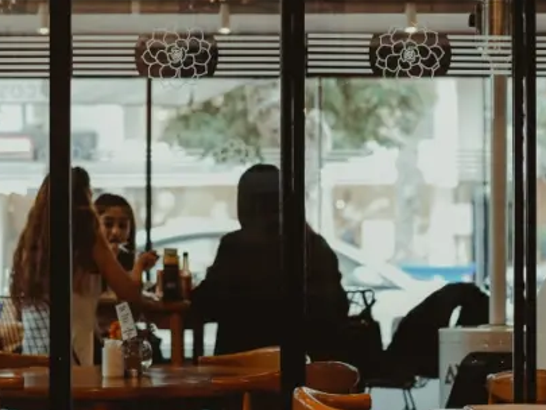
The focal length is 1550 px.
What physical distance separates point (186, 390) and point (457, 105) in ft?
4.49

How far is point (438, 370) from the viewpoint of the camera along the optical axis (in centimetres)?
549

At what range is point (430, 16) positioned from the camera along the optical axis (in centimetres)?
549

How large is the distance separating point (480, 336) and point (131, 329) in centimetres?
122

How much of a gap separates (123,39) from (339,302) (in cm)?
120

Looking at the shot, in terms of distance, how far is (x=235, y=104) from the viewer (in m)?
5.49

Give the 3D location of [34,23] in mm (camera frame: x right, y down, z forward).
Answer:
(-832, -636, 5494)

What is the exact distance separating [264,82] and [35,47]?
807mm

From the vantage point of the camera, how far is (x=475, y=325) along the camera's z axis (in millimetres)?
5451

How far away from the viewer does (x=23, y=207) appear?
5.47 m

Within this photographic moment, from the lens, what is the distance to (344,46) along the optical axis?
5.45 m

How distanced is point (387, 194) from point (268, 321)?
23.9 inches

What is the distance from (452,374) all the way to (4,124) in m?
1.80

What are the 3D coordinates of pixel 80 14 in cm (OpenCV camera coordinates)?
(-67, -67, 545)

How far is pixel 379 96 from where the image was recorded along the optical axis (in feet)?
18.0

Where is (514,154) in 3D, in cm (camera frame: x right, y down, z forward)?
(84, -18, 537)

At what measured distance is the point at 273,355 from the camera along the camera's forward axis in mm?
5412

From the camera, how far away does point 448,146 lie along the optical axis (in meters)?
5.44
